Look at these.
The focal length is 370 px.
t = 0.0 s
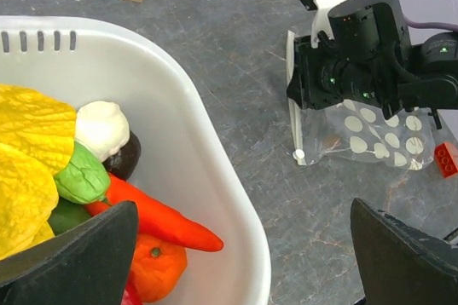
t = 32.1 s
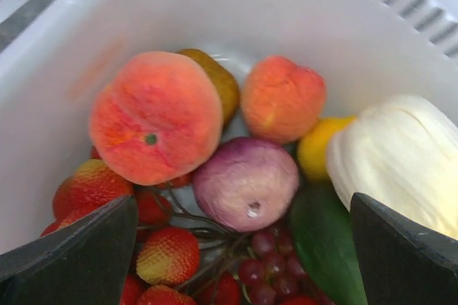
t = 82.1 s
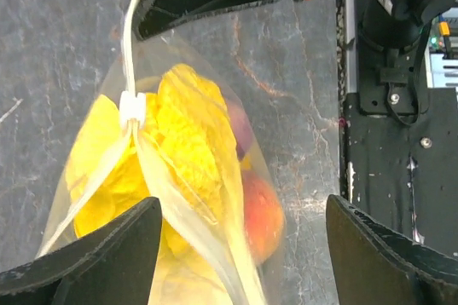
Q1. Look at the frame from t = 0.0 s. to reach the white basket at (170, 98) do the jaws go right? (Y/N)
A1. N

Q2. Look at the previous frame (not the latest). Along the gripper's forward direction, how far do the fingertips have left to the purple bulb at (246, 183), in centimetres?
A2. 6.1 cm

